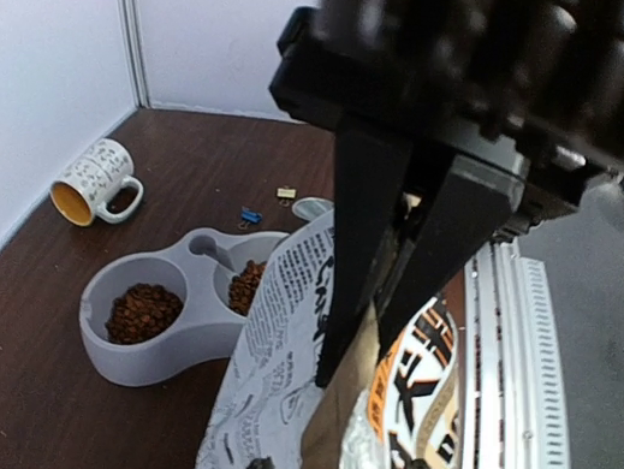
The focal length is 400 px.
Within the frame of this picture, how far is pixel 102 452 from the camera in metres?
0.330

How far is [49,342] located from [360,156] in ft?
1.599

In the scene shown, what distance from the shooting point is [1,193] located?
1.780 ft

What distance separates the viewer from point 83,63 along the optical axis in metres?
0.672

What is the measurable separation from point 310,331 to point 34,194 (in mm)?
684

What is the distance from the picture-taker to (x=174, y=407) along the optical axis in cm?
37.6

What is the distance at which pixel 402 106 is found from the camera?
96 millimetres

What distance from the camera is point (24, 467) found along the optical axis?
0.997 feet

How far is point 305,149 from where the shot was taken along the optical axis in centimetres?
72.7

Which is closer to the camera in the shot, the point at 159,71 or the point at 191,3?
the point at 191,3

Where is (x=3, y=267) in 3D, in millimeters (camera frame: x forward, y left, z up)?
(500, 477, -39)

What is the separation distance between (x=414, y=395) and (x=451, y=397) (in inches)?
1.74

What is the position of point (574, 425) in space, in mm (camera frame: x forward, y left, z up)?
(358, -299, -213)

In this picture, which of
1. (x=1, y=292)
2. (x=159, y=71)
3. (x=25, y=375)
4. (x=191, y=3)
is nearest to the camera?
(x=25, y=375)

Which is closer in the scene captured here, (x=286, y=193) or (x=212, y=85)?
(x=286, y=193)

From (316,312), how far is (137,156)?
644mm

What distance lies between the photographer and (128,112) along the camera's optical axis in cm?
85.2
